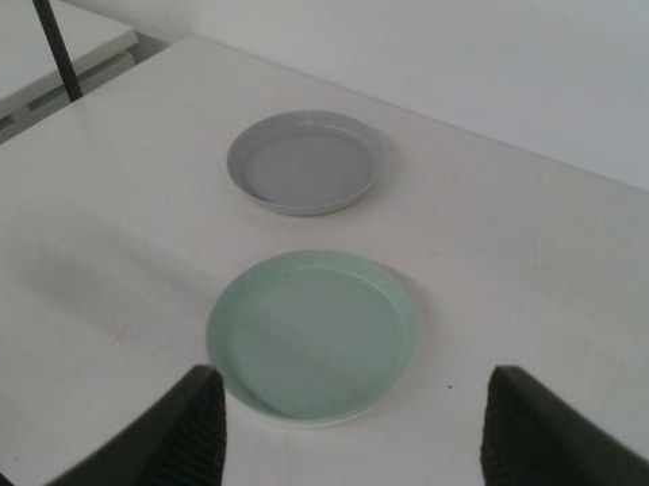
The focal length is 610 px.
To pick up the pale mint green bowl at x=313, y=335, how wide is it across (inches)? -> 7.2 inches.
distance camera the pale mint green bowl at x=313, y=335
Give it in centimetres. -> 54.2 centimetres.
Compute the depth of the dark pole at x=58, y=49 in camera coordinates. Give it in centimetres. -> 83.7 centimetres.
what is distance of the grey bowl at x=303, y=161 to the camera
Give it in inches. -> 28.4 inches.
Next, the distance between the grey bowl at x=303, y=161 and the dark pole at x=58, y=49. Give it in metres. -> 0.392 metres.
